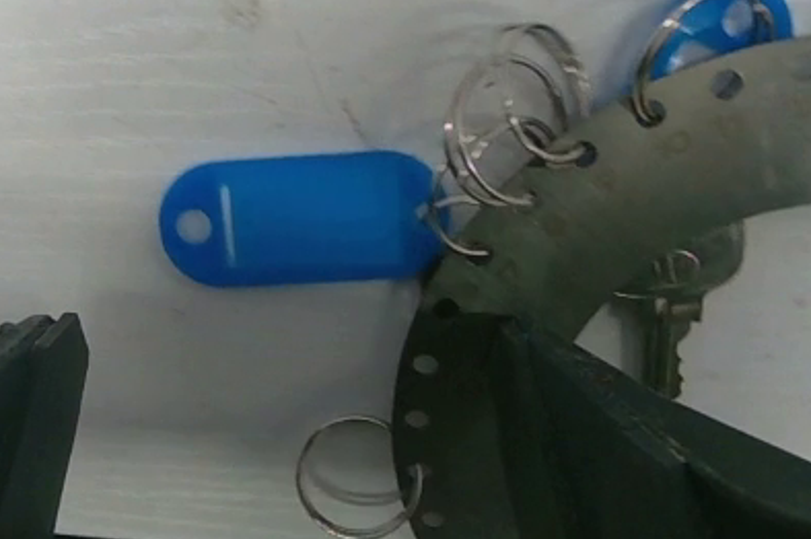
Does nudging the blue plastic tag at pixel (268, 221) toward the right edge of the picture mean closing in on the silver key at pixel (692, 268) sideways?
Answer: yes
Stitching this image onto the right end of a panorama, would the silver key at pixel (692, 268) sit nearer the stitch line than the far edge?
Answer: no
